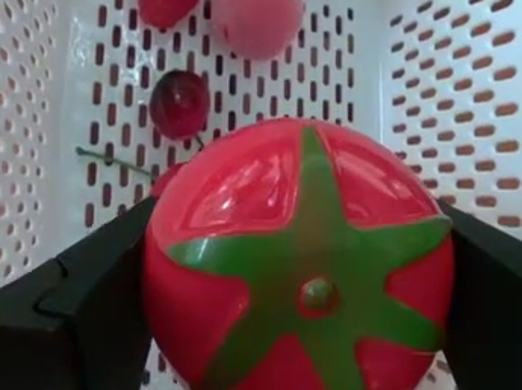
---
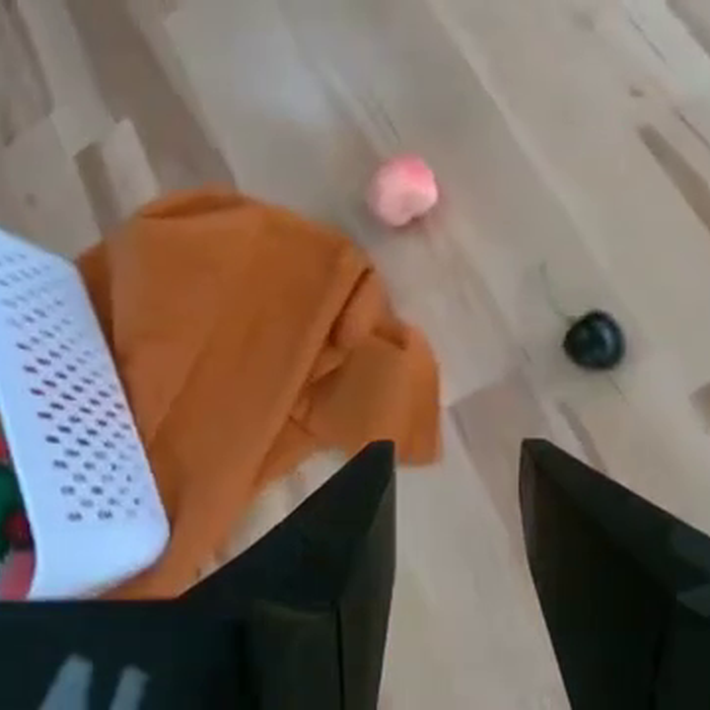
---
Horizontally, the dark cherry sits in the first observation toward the left.
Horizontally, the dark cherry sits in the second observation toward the right.
